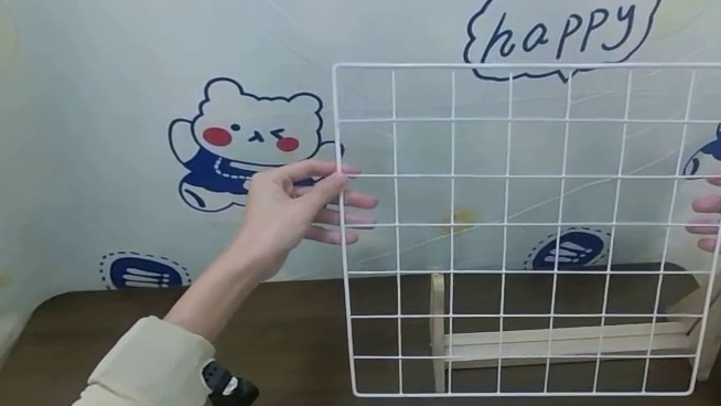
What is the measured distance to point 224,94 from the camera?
22.46 inches

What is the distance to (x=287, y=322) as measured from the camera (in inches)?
30.51

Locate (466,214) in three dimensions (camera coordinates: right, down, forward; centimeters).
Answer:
(15.1, 1.7, 72.9)

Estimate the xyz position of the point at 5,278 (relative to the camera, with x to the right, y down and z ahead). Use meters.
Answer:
(-0.469, 0.116, 0.763)

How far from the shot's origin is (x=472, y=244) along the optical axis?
798 millimetres

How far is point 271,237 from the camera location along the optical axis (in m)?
0.421

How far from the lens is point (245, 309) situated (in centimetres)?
80.2

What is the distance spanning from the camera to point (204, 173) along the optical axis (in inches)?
25.84

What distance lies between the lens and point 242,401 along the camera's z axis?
1.327ft

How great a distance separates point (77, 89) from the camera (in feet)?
1.917

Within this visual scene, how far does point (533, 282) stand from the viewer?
1115 mm
